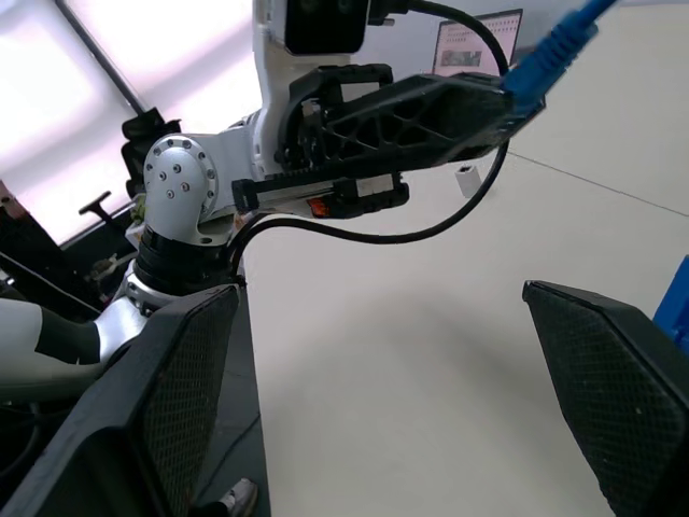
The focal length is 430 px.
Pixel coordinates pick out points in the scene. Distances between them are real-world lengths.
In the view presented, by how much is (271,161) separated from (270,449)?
0.25 metres

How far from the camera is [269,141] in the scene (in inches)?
7.50

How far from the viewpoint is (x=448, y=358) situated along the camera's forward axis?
1.064 ft

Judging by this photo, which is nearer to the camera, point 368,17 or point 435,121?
point 435,121

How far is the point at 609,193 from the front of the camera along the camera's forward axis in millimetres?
384

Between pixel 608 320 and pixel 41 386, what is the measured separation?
33.5cm

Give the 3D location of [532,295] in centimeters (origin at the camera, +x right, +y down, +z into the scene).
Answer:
(4.5, 0.9, 9.9)

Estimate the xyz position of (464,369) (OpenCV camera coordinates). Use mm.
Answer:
(92, 82, 310)

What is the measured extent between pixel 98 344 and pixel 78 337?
1.5 centimetres

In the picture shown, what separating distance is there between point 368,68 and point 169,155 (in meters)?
0.15

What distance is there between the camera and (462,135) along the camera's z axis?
108mm

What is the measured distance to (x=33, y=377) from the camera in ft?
0.92

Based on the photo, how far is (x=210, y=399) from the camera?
0.08 meters

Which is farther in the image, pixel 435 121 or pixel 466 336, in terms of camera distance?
pixel 466 336

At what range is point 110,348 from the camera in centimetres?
31.2

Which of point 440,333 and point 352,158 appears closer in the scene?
point 352,158

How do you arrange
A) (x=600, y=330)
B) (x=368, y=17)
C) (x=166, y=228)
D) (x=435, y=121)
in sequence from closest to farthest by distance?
(x=600, y=330) < (x=435, y=121) < (x=368, y=17) < (x=166, y=228)

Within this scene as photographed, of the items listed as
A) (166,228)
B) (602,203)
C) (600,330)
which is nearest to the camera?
(600,330)

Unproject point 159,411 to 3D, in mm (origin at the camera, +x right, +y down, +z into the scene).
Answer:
(-26, 22, 60)

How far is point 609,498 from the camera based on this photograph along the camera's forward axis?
0.07 meters

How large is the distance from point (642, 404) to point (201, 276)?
0.28 meters

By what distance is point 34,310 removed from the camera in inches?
11.74

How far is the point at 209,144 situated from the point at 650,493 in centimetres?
25.2
